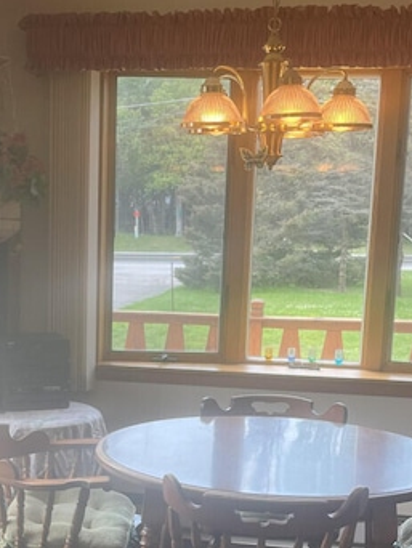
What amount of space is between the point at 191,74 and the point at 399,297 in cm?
135

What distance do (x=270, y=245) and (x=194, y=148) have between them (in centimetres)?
55

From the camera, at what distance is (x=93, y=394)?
14.4 ft

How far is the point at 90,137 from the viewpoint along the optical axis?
430 centimetres

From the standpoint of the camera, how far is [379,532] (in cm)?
262

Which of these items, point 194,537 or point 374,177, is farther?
point 374,177

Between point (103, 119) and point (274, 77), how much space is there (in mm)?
1660

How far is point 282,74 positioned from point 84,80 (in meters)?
1.54

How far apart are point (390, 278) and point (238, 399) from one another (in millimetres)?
1046

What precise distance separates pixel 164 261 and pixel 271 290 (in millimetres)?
507

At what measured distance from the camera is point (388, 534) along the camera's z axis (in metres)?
2.62

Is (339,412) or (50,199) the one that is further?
(50,199)

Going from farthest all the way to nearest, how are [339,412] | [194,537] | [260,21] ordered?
[260,21]
[339,412]
[194,537]

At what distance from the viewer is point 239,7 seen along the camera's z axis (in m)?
4.26

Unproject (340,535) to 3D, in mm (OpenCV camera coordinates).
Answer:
(349, 673, 2458)

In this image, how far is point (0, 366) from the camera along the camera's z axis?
3.97 metres

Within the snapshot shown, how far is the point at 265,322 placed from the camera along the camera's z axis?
4.48 meters

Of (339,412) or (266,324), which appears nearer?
(339,412)

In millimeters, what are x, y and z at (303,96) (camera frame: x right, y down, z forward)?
(263, -475, 2788)

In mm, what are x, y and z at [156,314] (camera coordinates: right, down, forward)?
(-232, 192, 4511)

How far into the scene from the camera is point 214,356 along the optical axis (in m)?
4.48

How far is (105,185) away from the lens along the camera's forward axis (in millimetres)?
4491

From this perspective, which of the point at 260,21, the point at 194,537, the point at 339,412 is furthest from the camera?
the point at 260,21
